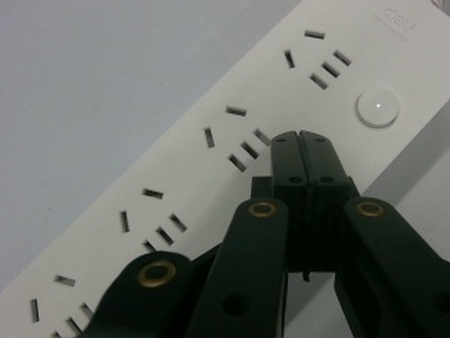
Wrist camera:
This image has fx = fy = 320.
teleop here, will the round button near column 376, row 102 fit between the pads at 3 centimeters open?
Yes

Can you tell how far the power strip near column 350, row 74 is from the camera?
That's 11.7 centimeters.

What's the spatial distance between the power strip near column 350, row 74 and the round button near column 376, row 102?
Roughly 1.5 centimeters.

